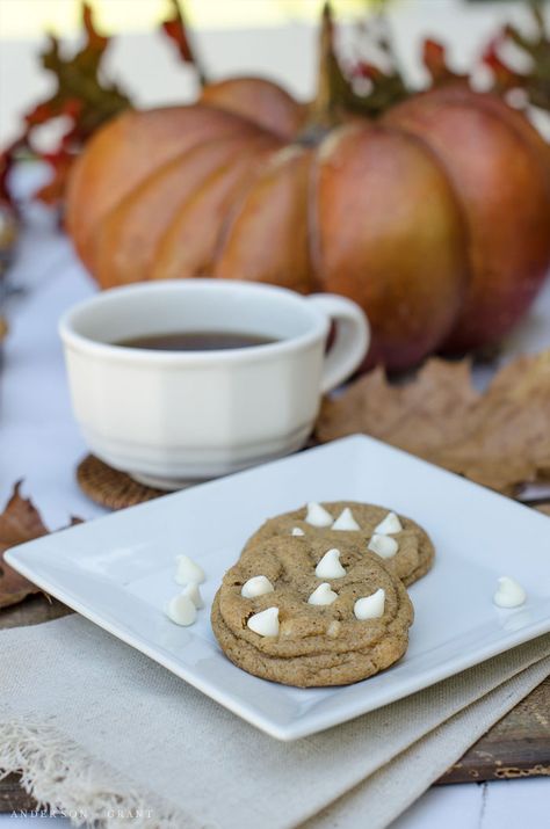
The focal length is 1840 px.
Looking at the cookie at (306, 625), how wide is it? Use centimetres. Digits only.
5.9
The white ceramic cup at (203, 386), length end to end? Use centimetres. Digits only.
11.1
